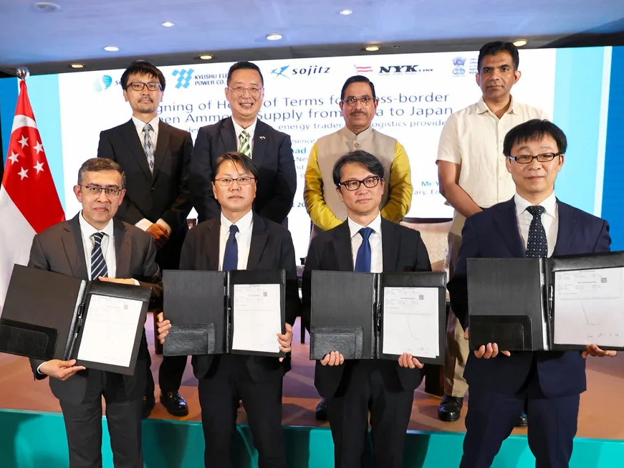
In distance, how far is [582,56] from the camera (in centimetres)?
536

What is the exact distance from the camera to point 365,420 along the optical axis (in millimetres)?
1956

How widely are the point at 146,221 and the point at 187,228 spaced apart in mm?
328

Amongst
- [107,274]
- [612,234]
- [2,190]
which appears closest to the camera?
[107,274]

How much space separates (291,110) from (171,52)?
5.93 feet

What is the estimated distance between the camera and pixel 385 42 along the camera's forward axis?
18.7 ft

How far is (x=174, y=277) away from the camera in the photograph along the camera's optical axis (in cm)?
193

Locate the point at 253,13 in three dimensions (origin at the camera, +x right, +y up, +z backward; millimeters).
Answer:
(-614, 2308, -4818)

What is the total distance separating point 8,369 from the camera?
3577 mm

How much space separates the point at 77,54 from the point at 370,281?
6069 millimetres

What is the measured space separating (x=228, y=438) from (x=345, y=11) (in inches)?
167

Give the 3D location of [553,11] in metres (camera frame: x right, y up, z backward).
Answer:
(2.54, 2.34, -4.74)

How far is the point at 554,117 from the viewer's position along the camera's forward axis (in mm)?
5458

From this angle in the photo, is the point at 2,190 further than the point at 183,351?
Yes

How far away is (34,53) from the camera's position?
20.2ft

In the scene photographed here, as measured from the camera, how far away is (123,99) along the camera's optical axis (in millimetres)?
6178

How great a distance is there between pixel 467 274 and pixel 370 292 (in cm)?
38

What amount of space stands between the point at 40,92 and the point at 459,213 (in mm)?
6337

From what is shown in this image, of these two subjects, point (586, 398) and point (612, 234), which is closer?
point (586, 398)

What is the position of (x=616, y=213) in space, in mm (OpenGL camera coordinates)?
(3751, 256, -5519)

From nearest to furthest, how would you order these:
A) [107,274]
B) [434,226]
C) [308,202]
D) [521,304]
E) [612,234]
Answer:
1. [521,304]
2. [107,274]
3. [308,202]
4. [434,226]
5. [612,234]

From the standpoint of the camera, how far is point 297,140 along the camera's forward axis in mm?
5879

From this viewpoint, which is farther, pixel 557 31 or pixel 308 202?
pixel 557 31
